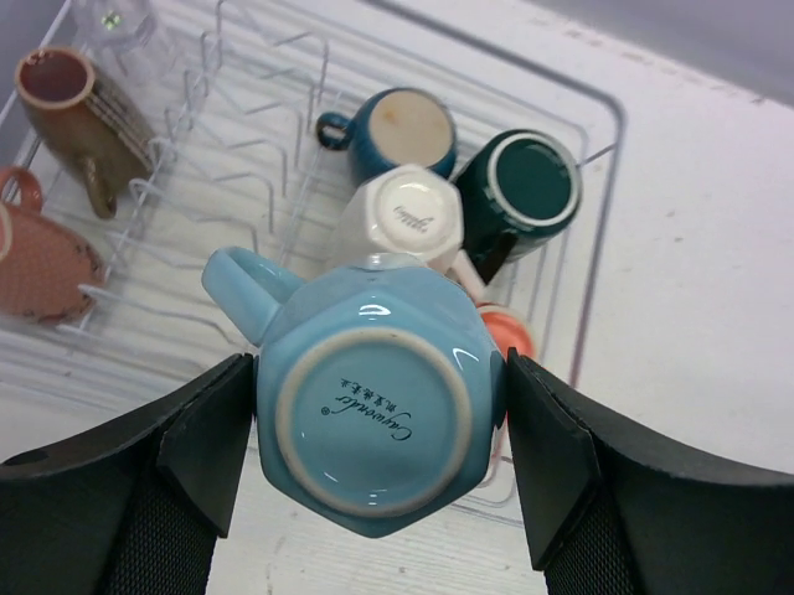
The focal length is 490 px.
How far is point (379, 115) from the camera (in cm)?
34.0
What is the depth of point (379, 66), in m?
0.45
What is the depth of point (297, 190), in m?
0.41
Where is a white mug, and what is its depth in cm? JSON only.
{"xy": [406, 210], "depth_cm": 27.7}
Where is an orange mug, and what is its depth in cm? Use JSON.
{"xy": [45, 259], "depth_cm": 27.7}
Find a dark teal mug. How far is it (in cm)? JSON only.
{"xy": [401, 127], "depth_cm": 34.2}
